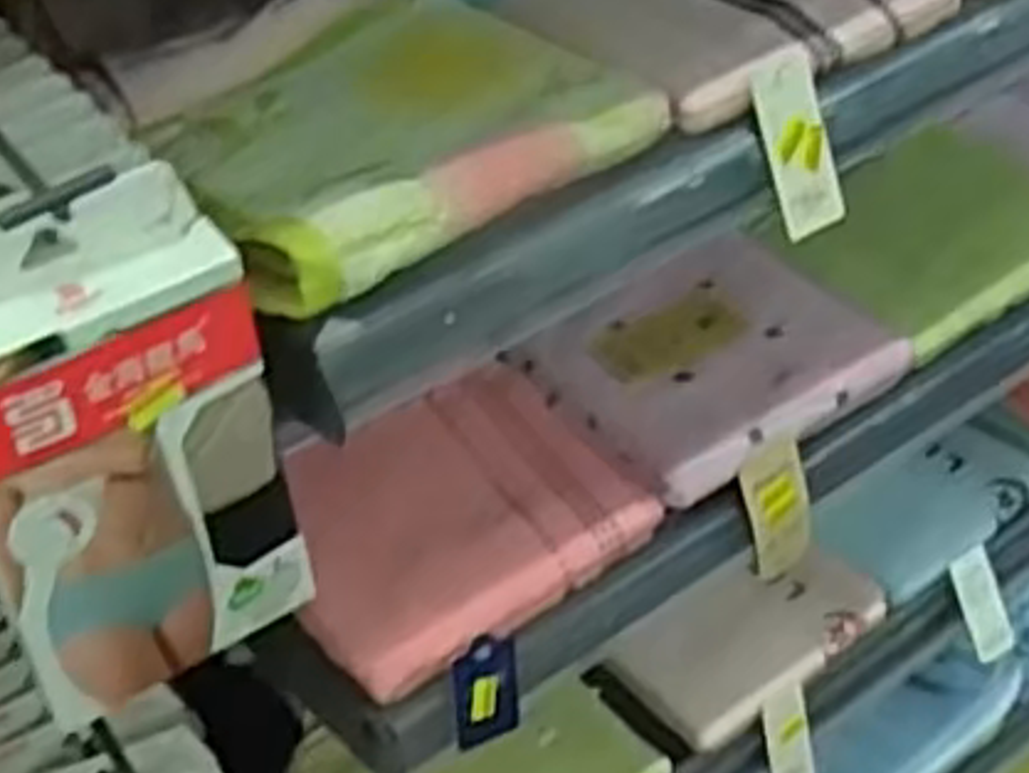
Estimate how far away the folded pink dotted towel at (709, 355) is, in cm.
83.8
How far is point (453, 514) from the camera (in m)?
0.75
